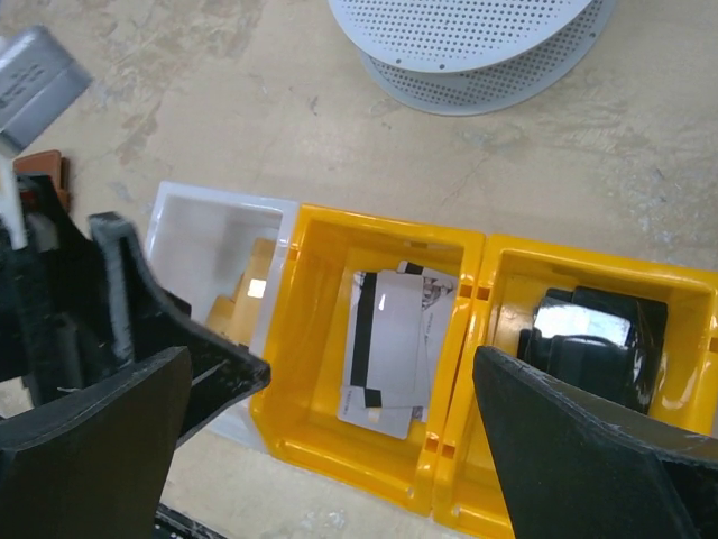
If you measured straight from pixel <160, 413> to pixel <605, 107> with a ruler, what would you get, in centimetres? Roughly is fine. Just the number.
35
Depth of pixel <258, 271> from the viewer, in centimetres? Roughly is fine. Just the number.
41
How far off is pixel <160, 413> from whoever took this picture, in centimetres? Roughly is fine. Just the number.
12
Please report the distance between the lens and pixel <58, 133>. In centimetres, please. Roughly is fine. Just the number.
52
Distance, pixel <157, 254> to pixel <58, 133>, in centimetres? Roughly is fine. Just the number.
28
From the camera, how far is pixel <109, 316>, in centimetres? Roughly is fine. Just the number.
19
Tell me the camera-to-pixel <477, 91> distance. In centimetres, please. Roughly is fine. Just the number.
36
